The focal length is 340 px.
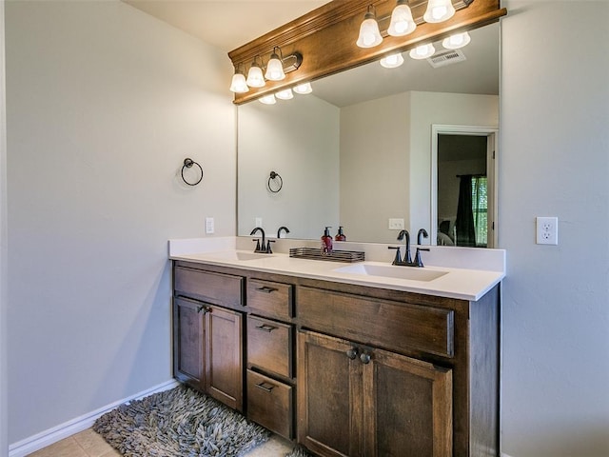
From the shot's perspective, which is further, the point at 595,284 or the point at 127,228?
the point at 127,228

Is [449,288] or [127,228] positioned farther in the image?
[127,228]

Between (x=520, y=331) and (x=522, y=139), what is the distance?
819mm

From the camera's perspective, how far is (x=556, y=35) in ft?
4.41

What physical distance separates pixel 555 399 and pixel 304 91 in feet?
6.85

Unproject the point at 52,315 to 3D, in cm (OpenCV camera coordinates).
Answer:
(-128, 44, 171)

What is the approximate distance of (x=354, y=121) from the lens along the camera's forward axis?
6.65 feet

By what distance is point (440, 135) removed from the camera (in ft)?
5.61

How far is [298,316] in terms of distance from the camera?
1.53m

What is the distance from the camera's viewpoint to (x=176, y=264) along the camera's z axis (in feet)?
7.20

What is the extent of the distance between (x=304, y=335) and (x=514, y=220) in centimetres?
104

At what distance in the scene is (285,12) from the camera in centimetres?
202

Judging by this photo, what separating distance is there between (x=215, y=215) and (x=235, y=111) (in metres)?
0.82

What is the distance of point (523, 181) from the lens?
56.4 inches

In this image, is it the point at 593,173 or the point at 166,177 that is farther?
the point at 166,177

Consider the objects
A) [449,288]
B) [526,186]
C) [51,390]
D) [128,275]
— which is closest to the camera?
[449,288]

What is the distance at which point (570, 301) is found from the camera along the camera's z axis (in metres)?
1.34

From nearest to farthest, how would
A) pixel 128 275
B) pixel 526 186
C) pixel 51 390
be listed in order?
1. pixel 526 186
2. pixel 51 390
3. pixel 128 275

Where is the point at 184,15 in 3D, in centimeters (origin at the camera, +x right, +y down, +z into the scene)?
(-74, -130, 207)

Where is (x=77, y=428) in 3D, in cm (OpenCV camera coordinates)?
(-120, 106, 178)

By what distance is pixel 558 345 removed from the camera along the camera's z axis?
1.36 meters

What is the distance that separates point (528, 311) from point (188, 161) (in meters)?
2.09

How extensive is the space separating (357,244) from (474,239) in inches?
24.9
